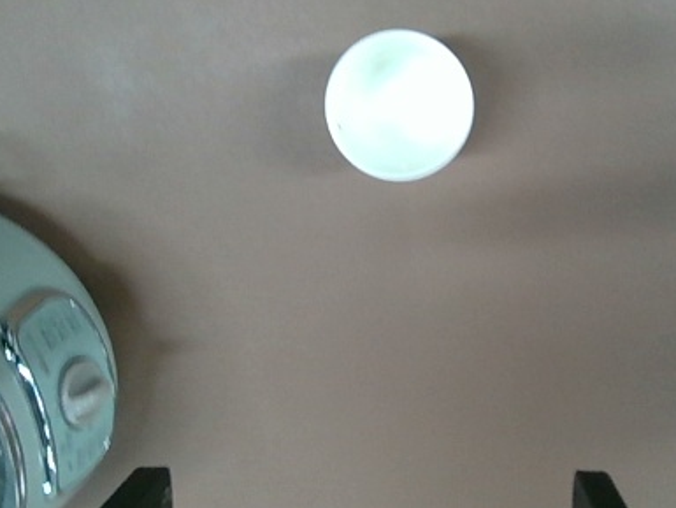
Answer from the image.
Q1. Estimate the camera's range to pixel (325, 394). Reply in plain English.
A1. Estimated at 50.1 cm.

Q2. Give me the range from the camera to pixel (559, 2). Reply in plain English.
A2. Around 40.8 cm.

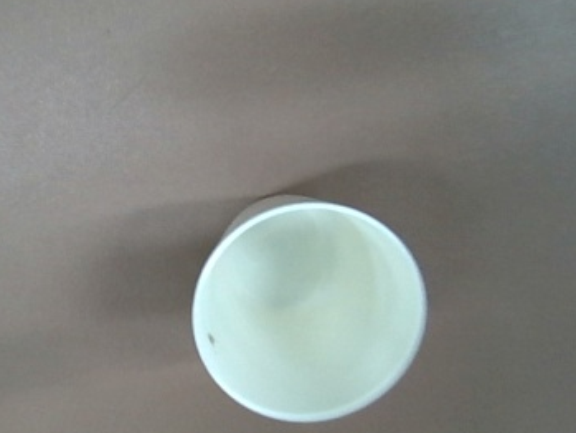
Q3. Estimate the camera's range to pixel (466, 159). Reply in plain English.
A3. Estimated at 29.9 cm.

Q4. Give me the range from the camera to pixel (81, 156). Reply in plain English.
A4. Around 28.0 cm.

